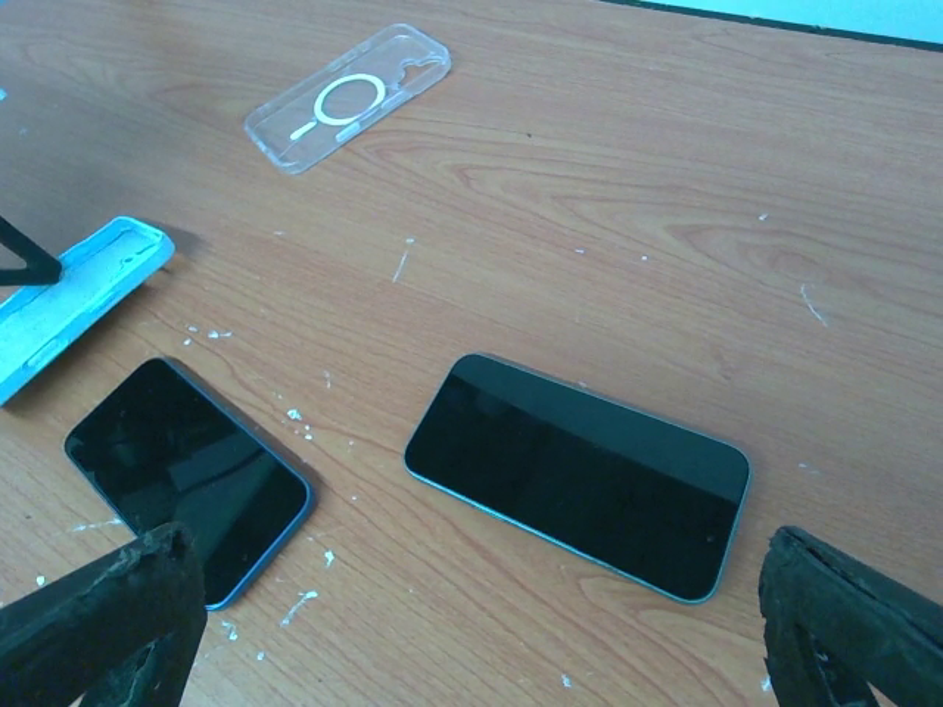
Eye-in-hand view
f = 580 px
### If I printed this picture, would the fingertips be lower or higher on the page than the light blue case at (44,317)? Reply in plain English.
The fingertips are lower in the picture.

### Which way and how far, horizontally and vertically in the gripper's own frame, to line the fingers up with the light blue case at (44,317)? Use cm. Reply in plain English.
To center the light blue case at (44,317) on the tool axis, the gripper moves 26.9 centimetres left and 7.3 centimetres down.

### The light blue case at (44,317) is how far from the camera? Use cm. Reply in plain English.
The light blue case at (44,317) is at a depth of 35.4 centimetres.

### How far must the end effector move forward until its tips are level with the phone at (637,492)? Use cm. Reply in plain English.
Moving straight along its axis, the tool tip reaches the level of the phone at (637,492) after 12.4 centimetres.

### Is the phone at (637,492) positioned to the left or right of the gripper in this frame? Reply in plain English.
With respect to the fingers, the phone at (637,492) is located on the right.

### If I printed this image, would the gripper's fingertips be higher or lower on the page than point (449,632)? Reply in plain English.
The gripper's fingertips are higher in the image.

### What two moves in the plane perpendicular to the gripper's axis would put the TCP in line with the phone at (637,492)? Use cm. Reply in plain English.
In the gripper frame, pointing the fingers straight at the phone at (637,492) calls for a shift of 6.9 centimetres right and 9.7 centimetres down.

